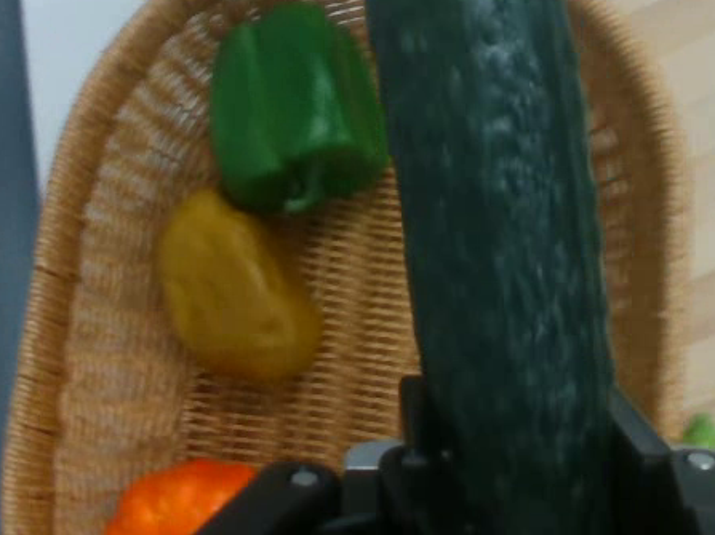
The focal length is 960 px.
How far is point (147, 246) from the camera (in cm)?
44.4
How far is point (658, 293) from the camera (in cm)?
34.2
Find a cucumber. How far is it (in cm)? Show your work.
Pixel: (469, 32)
Opposite edges: (405, 237), (595, 208)
Apparent size = sqrt((595 - 405)^2 + (237 - 208)^2) = 192 px
Real size ≈ 2.9 cm
Depth = focal length * real size / apparent size = 960 * 2.9 / 192 = 14.5 cm
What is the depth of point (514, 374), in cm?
14.0
